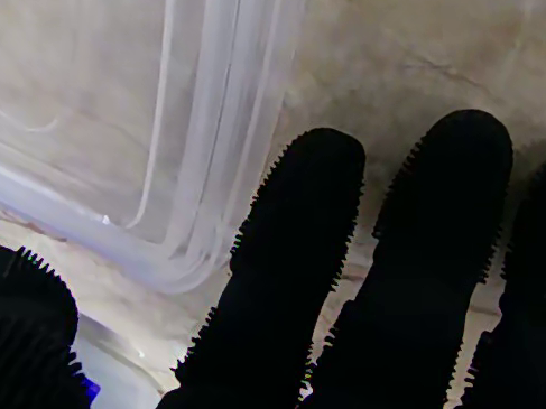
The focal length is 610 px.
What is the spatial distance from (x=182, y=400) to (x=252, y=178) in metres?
0.055

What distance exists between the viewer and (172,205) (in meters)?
0.157

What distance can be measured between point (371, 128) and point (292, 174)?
0.019 metres

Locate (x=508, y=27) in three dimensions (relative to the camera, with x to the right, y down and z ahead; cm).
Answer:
(3.9, -2.9, 9.9)

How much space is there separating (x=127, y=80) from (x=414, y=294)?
8.2 cm

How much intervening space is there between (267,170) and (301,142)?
0.020 m

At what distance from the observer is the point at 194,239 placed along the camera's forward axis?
16.1 cm

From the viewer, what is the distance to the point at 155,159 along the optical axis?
0.498ft

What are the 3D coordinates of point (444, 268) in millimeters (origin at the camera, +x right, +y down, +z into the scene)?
(29, 11, 104)

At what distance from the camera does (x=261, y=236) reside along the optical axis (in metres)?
0.115

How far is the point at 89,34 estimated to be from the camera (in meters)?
0.139

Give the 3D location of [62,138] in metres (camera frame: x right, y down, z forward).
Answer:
(-0.055, -0.017, 0.162)

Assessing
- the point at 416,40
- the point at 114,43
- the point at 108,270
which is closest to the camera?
the point at 416,40

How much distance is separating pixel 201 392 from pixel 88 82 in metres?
0.082

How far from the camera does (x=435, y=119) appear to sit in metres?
0.113

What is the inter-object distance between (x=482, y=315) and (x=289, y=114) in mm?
58

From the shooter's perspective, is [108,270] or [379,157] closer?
[379,157]

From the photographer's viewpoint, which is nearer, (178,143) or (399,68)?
(399,68)

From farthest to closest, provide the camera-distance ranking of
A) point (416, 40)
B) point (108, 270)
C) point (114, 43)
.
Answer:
point (108, 270)
point (114, 43)
point (416, 40)

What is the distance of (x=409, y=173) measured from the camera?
0.112 metres

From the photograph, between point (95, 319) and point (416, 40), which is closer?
point (416, 40)

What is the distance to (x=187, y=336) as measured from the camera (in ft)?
0.609

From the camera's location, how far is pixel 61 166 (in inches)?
6.65
